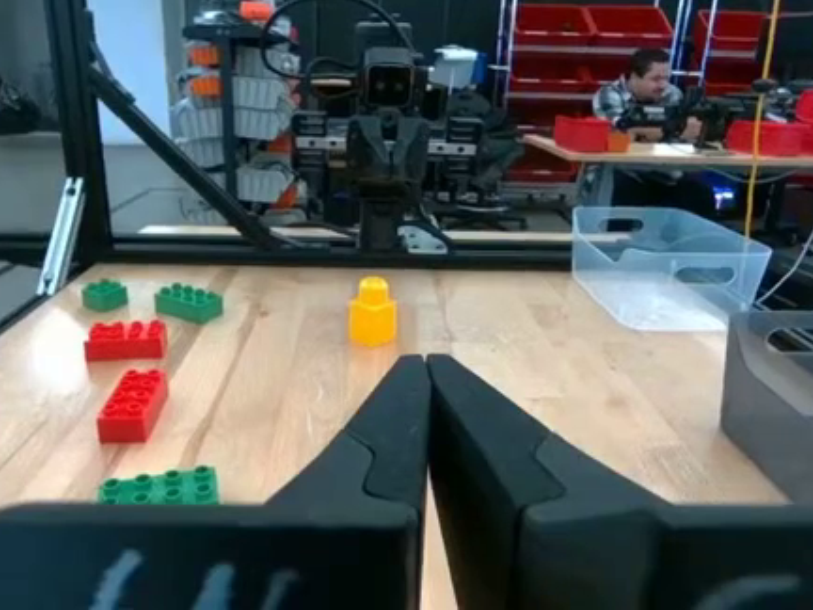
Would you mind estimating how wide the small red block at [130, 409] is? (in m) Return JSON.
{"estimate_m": 0.034}
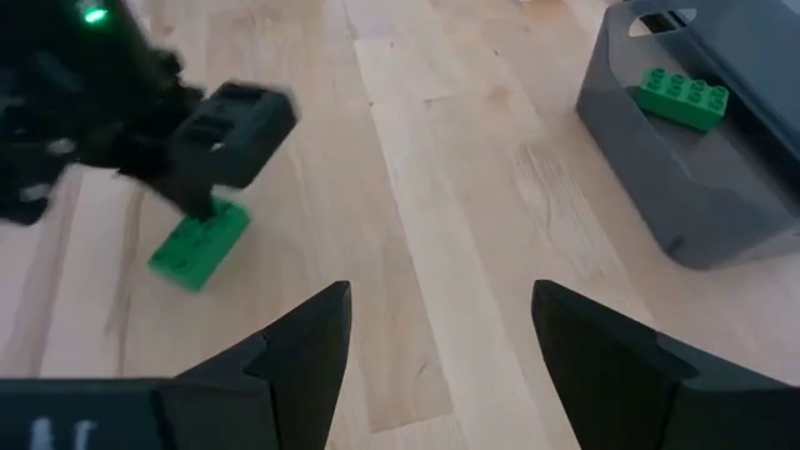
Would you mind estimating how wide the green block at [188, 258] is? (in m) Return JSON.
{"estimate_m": 0.034}
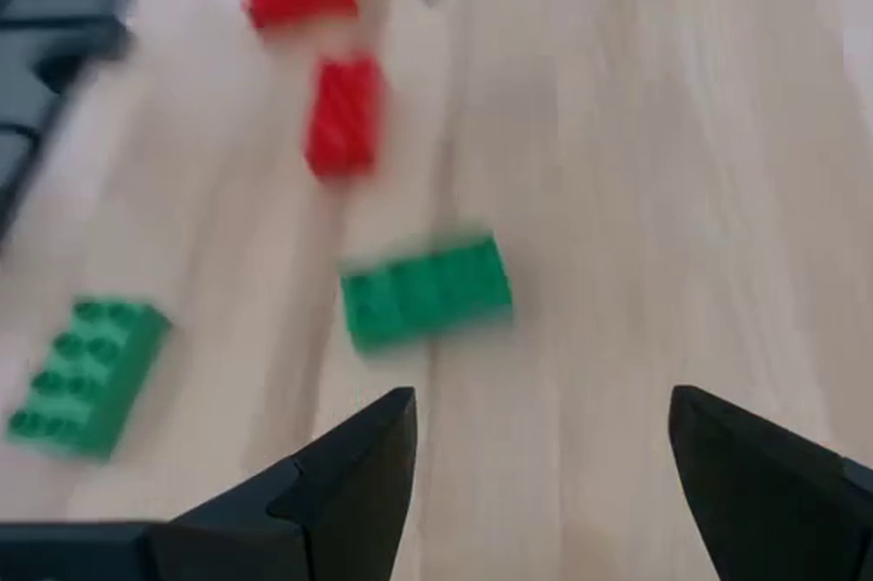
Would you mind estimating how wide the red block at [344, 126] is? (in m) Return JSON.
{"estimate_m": 0.031}
